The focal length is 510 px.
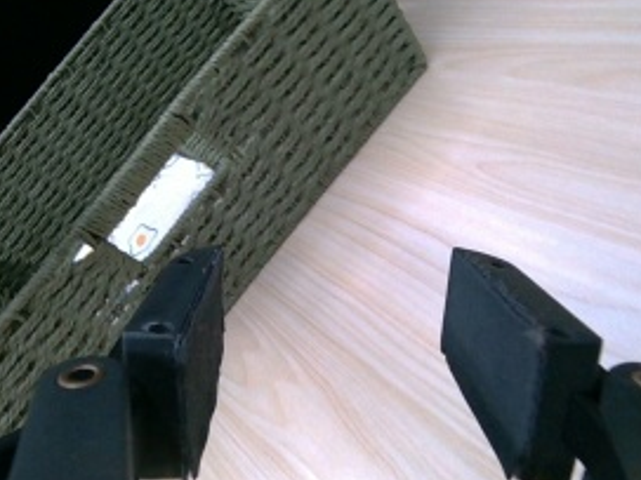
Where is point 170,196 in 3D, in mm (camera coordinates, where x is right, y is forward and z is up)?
(-124, 415, 36)

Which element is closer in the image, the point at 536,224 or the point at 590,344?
the point at 590,344

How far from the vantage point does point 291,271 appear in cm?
33.9

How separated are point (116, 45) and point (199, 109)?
0.830ft

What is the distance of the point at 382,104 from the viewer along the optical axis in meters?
0.360

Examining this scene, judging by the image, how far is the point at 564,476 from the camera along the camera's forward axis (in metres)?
0.076

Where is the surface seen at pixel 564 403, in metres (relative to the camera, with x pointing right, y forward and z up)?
(0.033, 0.072, -0.023)

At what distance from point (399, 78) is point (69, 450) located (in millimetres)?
345

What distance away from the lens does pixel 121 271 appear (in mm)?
291

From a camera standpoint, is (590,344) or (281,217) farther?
(281,217)

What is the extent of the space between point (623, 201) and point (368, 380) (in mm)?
149

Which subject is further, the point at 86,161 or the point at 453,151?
the point at 86,161

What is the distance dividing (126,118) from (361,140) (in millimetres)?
271

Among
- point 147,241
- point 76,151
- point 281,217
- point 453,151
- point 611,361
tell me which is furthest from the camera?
point 76,151

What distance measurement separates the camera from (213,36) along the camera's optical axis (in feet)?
1.736

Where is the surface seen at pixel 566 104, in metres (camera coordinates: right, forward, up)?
(0.136, 0.294, 0.075)

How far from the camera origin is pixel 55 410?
0.059 metres

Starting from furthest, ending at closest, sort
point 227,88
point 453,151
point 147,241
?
point 147,241
point 453,151
point 227,88

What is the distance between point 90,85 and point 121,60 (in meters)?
0.039

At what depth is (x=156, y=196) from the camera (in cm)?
43.2

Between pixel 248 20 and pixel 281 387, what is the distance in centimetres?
20.9

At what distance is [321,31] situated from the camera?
0.312 m

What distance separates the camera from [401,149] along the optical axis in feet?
1.130
